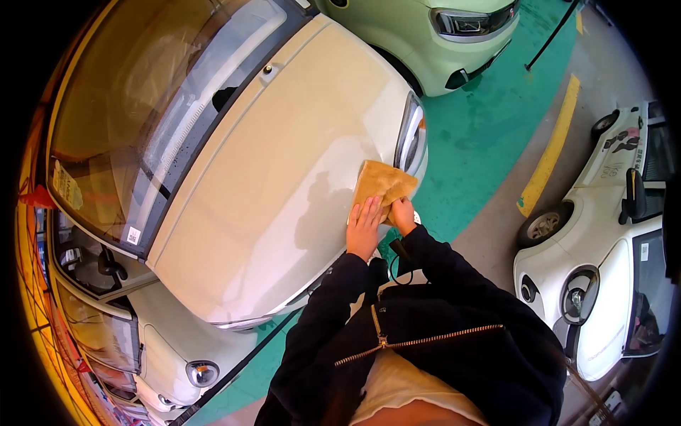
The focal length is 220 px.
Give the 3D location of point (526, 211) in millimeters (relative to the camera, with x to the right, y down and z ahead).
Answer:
(1246, -118, 1137)

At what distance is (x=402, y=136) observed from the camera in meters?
0.51

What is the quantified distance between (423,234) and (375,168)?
19.4cm

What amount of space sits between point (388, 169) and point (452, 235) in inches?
38.54

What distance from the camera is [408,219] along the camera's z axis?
52.3cm

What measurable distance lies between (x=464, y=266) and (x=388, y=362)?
30.7 cm

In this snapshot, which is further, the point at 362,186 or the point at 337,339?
the point at 362,186

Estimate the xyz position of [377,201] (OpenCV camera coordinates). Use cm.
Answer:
(7.7, -6.9, 55.8)

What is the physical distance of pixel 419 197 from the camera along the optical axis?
1.34 metres

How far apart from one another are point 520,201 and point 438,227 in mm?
656

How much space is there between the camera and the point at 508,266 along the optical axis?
1.13 m

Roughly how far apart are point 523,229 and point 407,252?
1.15m

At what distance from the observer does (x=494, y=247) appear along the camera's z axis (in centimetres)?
120.5

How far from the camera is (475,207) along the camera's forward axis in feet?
4.04

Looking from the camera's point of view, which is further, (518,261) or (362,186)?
(518,261)

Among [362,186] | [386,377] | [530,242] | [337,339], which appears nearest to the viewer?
[386,377]

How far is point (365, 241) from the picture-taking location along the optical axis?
0.54m

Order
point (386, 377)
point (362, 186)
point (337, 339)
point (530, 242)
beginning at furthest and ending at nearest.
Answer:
1. point (530, 242)
2. point (362, 186)
3. point (337, 339)
4. point (386, 377)

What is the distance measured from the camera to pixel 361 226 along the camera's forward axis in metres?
0.55

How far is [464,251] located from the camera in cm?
130.2

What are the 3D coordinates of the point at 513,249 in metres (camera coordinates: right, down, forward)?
(1.079, 0.139, 1.112)

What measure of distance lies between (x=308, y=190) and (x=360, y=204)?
245 mm

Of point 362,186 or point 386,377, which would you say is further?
point 362,186
